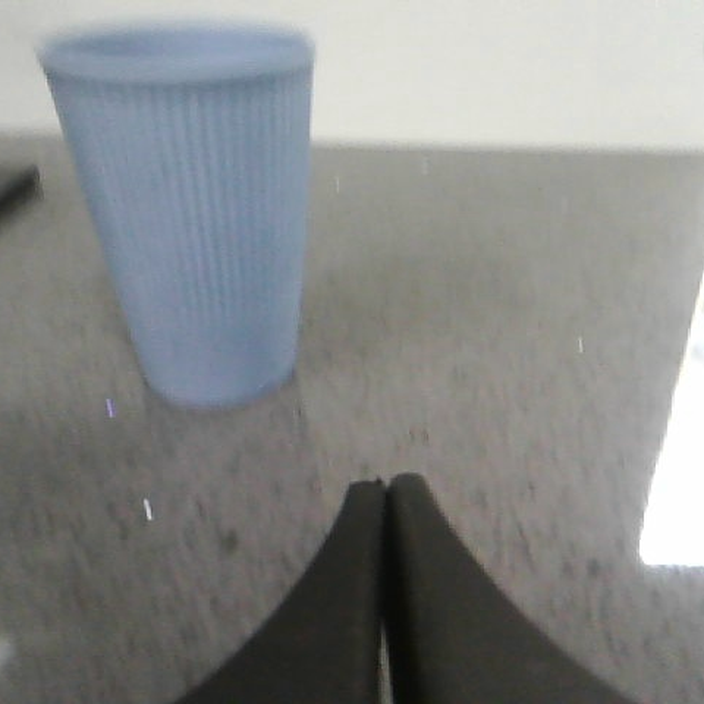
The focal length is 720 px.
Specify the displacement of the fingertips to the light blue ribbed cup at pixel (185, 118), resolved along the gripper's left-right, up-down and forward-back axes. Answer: 5.4 cm left, 5.8 cm up and 10.3 cm forward
